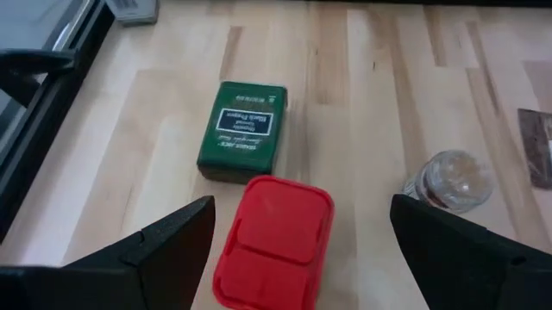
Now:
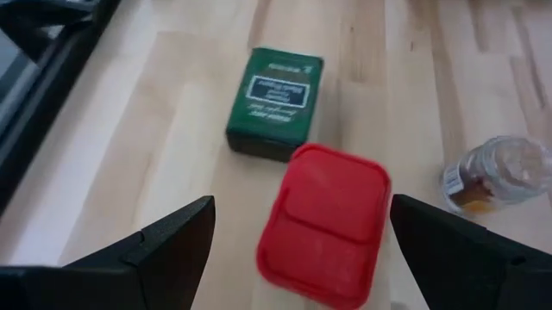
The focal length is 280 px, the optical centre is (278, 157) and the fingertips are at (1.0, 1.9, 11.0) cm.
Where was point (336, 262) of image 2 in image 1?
[282, 284]
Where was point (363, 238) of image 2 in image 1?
[306, 260]
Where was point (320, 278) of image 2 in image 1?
[268, 300]
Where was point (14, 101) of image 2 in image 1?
[10, 137]
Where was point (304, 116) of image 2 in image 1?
[269, 143]
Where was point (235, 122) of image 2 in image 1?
[205, 153]
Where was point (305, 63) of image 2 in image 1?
[270, 92]
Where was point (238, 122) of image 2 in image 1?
[208, 153]
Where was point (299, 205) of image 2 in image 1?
[250, 234]
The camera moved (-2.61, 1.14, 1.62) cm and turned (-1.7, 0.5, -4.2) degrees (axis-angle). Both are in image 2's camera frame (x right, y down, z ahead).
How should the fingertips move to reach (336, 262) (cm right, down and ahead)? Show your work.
In image 1: (282, 284)
Lens distortion: small
Corrected for the turn = (282, 284) rotated by (1.7, -0.5, 4.2) degrees = (271, 274)
Shift in x = 271 - 336 = -65 px
Pixels from centre = 271 - 278 = -7 px
Depth = (focal length * move right - pixels from centre * move ahead) / shift = (280 * (-2.61) - (-7) * 1.62) / (-65) = (-730.8 - (-11.34)) / (-65) = -719.46 / (-65) = 11.1 cm
Right of the camera = (x - centre x) * depth / focal length = (336 - 278) * 11.1 / 280 = 2.3 cm
Down from the camera = (y - centre y) * depth / focal length = (262 - 157) * 11.1 / 280 = 4.2 cm
From the fingertips = (right, down, depth) - fingertips = (2.3, 4.2, 11.1) - (1.0, 1.9, 11.0) = (1.3, 2.3, 0.1) cm
Between the fingers? no
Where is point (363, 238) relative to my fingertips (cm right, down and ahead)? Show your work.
In image 1: (306, 260)
Lens distortion: small
Corrected for the turn = (306, 260) rotated by (1.7, -0.5, 4.2) degrees = (296, 252)
Shift in x = 296 - 363 = -67 px
Pixels from centre = 296 - 278 = 18 px
Depth = (focal length * move right - pixels from centre * move ahead) / shift = (280 * (-2.61) - 18 * 1.62) / (-67) = (-730.8 - 29.16) / (-67) = -759.96 / (-67) = 11.3 cm
Right of the camera = (x - centre x) * depth / focal length = (363 - 278) * 11.3 / 280 = 3.4 cm
Down from the camera = (y - centre y) * depth / focal length = (238 - 157) * 11.3 / 280 = 3.3 cm
From the fingertips = (right, down, depth) - fingertips = (3.4, 3.3, 11.3) - (1.0, 1.9, 11.0) = (2.4, 1.4, 0.3) cm
Between the fingers? maybe
